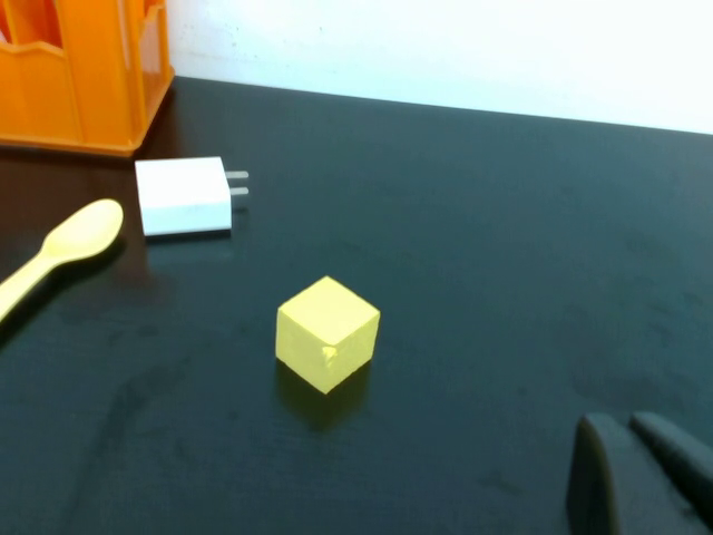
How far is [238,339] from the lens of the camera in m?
0.368

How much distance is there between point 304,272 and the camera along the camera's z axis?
1.371 ft

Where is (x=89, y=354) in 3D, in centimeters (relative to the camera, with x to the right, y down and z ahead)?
(-13.5, 3.7, 34.6)

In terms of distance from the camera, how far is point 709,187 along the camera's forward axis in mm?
565

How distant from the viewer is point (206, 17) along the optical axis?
1.834ft

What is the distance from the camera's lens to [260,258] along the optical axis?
0.423m

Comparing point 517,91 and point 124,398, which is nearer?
point 124,398

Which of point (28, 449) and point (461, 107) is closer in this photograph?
point (28, 449)

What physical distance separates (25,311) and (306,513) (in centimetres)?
18.9

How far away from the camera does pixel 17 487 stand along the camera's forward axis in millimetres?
288

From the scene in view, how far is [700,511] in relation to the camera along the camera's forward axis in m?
0.085

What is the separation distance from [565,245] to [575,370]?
0.120 meters

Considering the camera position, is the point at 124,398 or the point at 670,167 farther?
the point at 670,167

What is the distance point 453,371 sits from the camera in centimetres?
37.2

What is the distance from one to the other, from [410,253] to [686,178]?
280 mm

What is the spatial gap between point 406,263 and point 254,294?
10.3 cm

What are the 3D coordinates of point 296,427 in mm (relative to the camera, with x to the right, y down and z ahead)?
(-28, 71, 330)
